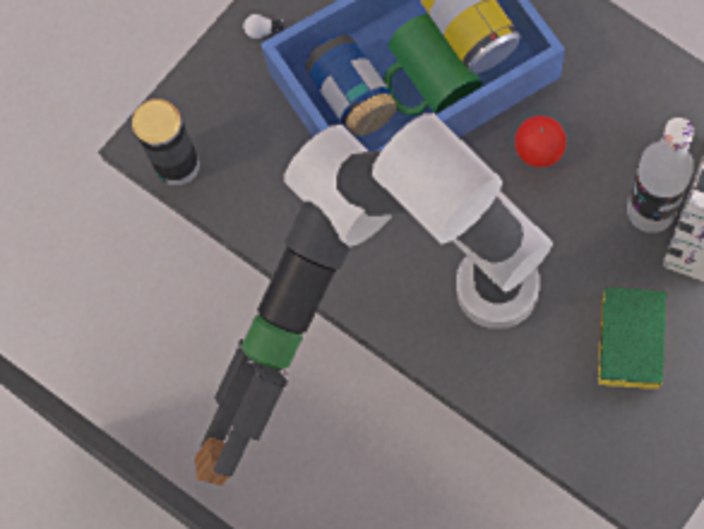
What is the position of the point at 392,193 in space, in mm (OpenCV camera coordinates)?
(34, -59, 1203)

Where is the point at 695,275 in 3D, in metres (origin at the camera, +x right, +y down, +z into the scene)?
(0.406, 0.012, 1.668)

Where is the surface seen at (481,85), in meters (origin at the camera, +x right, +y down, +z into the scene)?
(0.157, -0.217, 1.735)

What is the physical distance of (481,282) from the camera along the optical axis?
1.60 m

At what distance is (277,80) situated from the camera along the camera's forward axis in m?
1.77

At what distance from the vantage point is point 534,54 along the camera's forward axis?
1782 mm

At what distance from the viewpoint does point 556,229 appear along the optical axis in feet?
5.61

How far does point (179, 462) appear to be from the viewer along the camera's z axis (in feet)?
7.58

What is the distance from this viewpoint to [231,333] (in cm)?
237.3

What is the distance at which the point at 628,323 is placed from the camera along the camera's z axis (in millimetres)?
1635

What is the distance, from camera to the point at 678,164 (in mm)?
1539

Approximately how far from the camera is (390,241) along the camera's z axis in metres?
1.72
